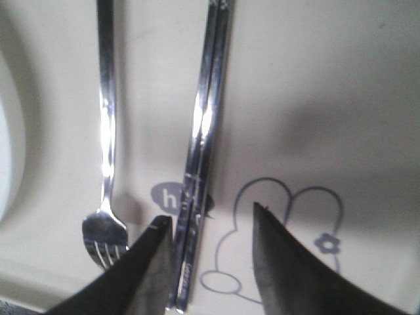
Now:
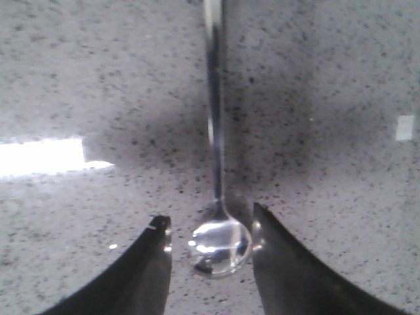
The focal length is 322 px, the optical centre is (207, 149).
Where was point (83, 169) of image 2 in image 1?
out of view
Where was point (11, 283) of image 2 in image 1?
out of view
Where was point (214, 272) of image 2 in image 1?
out of view
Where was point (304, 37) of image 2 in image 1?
out of view
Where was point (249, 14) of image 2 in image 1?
out of view
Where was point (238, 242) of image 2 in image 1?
out of view
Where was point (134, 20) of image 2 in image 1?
out of view
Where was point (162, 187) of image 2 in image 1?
out of view
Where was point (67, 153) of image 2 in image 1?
out of view
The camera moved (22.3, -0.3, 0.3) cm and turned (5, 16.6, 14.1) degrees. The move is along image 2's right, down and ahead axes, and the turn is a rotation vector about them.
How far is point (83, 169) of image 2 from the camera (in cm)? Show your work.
In image 1: out of view, so can't triangulate
Estimated depth ≈ 16.5 cm
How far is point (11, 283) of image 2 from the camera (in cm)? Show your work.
In image 1: out of view, so can't triangulate
Estimated depth ≈ 17.4 cm
